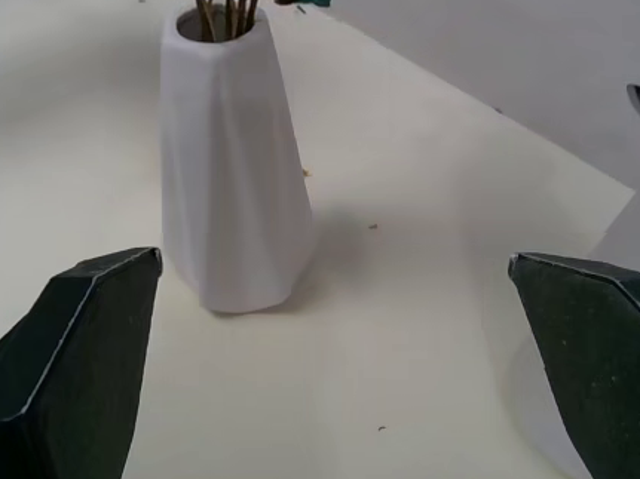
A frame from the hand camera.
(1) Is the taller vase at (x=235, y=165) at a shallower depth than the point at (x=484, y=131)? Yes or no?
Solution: Yes.
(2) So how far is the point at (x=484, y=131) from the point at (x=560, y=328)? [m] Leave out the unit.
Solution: 0.335
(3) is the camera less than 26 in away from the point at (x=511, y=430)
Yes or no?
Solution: Yes.
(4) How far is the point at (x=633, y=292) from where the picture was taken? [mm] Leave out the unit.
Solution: 77
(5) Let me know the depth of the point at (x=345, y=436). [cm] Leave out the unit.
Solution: 26.6
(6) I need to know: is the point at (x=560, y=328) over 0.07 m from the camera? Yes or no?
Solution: Yes.
